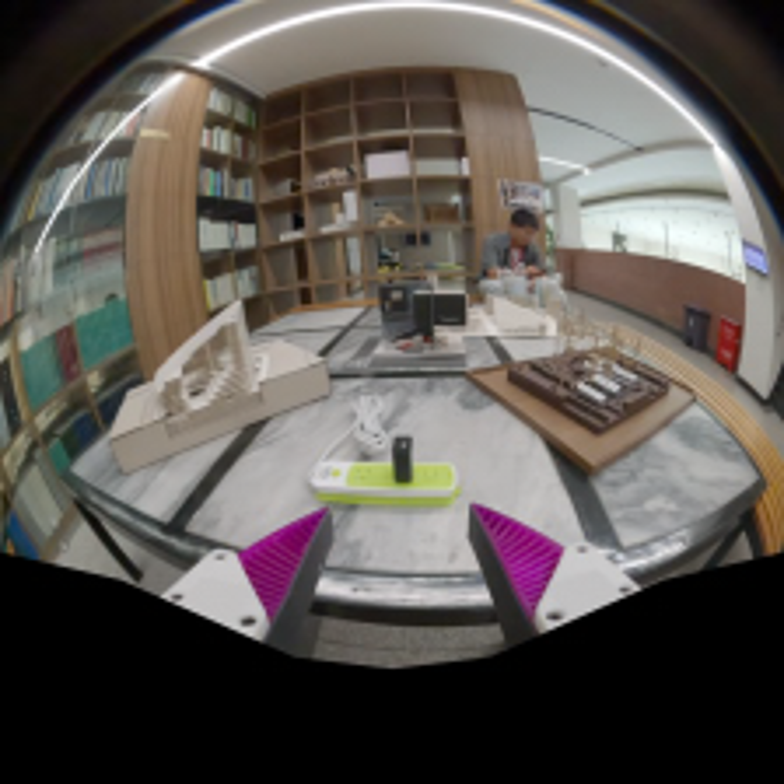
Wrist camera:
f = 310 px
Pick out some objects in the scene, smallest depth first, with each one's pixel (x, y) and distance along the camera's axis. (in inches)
- black plug adapter: [404, 446]; 14.7 in
- green white power strip: [435, 484]; 15.1 in
- brown architectural model: [600, 390]; 21.8 in
- white architectural model: [215, 383]; 23.1 in
- white architectural model: [512, 320]; 48.0 in

